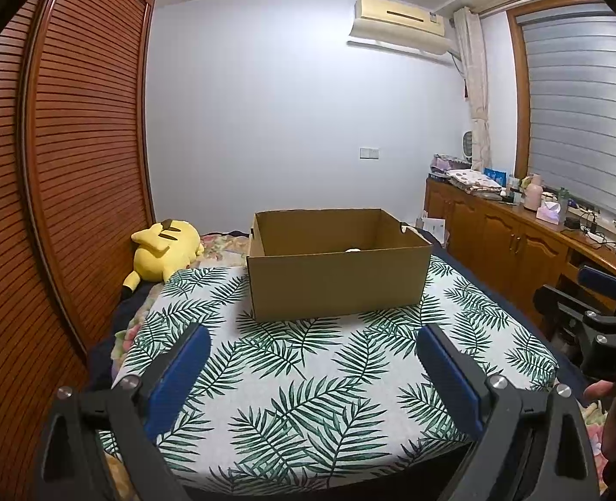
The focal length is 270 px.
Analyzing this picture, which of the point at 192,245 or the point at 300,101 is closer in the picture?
the point at 192,245

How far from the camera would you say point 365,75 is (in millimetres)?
1834

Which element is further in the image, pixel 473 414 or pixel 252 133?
pixel 252 133

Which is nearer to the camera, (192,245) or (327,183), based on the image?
(192,245)

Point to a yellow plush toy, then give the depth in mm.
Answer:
(165, 249), 962 mm

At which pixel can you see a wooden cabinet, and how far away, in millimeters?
(511, 249), 1276 millimeters

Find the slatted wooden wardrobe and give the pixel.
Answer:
(57,206)

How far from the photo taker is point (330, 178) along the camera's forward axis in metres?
2.179

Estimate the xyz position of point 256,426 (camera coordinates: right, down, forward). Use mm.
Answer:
(-60, 198, 248)

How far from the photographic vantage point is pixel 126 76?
0.746m

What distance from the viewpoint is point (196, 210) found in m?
2.143

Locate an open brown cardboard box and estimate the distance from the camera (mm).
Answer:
(338, 284), 414 mm

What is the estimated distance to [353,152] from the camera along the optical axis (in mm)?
2109

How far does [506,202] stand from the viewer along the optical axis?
1.444 metres

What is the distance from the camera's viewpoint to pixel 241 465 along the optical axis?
0.651ft

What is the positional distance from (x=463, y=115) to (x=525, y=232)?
151.7 cm

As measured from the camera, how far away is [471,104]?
168.1 centimetres

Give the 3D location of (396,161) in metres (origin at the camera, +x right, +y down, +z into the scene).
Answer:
(0.782, -0.793, 2.173)

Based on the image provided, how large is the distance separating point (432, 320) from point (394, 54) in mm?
2327

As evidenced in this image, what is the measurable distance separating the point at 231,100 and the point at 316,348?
6.724 feet

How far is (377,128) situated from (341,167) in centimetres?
47.5

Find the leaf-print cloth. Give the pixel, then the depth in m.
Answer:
(317, 379), 0.318 m
